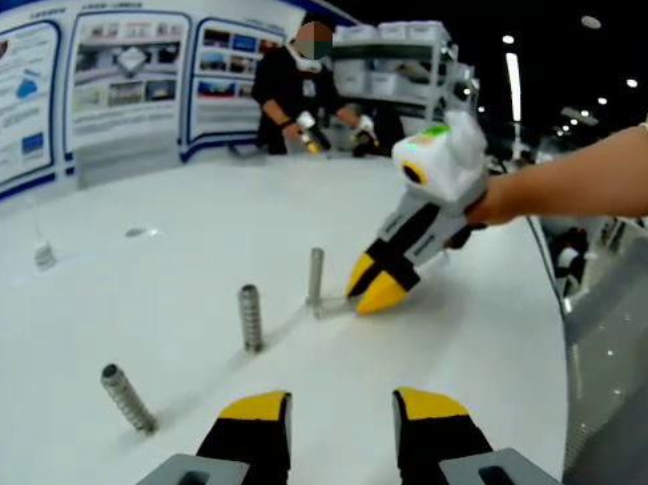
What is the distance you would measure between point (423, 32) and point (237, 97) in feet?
5.643

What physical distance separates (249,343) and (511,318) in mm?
281

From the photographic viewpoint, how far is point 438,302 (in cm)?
29.1

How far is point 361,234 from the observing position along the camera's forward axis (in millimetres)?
454

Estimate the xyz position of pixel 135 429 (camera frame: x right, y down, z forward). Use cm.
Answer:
(-12.6, 11.9, 12.3)

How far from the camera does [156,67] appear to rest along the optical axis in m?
1.500

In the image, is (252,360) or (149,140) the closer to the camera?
(252,360)

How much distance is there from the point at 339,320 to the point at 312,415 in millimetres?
104

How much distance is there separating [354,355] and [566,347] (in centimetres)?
24.8

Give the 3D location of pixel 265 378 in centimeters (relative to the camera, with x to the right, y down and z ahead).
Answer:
(-4.4, 9.8, 18.6)

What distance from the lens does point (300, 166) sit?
1041 millimetres

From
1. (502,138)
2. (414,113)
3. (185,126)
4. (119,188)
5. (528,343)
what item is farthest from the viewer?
(502,138)

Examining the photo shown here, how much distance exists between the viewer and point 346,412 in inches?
6.43

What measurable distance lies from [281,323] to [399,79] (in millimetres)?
2699

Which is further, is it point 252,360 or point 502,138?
point 502,138

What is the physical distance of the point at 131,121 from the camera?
1542mm

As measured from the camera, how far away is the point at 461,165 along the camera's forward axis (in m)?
0.209

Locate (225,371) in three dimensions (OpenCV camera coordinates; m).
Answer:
(-0.075, 0.095, 0.187)

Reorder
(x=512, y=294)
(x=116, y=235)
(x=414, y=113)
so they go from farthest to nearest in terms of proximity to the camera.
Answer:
(x=414, y=113) > (x=116, y=235) > (x=512, y=294)

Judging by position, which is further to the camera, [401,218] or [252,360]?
[401,218]

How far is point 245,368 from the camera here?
192 millimetres

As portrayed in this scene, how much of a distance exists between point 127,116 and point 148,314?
6.631 feet

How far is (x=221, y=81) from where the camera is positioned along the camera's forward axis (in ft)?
6.512
